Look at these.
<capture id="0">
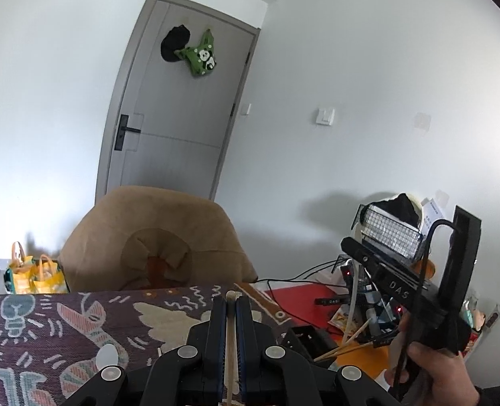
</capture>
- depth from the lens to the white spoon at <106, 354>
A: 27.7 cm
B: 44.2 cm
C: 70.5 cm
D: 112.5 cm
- A
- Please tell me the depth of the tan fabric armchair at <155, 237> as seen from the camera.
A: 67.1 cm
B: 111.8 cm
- A
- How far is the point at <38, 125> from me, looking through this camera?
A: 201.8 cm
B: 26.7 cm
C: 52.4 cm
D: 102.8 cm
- D
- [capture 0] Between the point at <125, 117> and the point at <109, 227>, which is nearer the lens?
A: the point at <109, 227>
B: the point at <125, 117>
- A
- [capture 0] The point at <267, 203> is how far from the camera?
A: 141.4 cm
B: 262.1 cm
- A
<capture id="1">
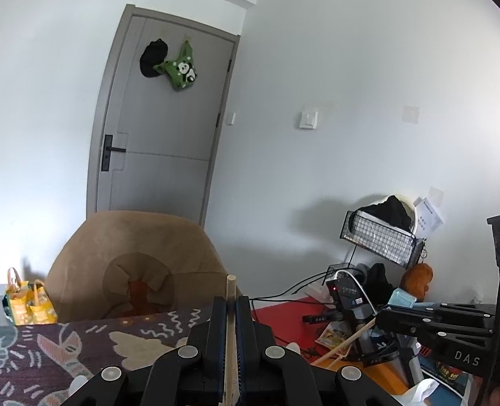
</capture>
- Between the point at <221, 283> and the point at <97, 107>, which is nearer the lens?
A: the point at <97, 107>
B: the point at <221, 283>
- B
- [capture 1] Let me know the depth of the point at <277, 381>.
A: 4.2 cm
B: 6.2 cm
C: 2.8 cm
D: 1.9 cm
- B
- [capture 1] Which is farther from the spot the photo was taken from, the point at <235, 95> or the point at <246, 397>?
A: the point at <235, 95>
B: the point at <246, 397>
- A
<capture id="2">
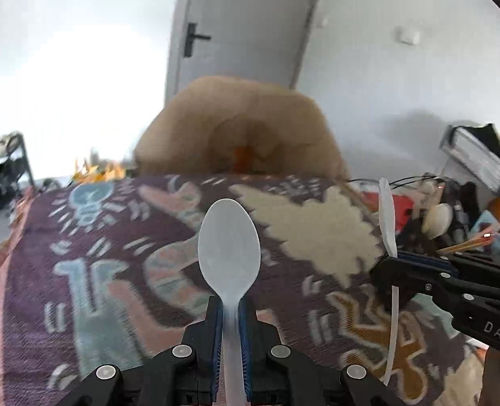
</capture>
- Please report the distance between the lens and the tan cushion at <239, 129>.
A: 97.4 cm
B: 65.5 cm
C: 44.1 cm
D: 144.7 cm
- B
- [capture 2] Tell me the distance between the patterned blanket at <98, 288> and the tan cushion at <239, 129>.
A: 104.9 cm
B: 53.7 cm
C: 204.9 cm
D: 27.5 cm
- B
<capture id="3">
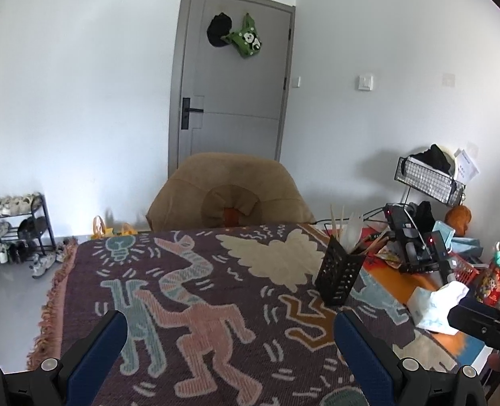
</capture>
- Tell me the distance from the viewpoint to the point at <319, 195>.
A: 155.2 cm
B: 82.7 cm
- A
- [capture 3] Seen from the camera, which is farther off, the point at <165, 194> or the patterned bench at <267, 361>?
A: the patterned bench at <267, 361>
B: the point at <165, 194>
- B
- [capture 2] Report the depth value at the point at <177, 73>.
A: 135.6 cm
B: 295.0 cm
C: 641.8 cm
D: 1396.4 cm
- A
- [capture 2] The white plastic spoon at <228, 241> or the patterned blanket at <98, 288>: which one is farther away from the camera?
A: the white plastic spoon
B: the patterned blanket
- B
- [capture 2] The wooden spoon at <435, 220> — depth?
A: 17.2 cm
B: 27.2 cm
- B
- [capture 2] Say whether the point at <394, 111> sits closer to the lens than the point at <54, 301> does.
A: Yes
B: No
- B
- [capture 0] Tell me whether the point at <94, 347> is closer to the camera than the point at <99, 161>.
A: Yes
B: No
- A
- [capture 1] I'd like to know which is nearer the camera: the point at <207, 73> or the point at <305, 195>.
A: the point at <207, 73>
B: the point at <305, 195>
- B
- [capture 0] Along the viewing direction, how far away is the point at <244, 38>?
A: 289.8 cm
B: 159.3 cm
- B
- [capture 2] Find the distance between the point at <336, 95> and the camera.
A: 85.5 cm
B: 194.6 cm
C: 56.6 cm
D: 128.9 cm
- D
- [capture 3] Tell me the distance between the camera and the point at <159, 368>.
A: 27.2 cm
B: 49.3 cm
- A
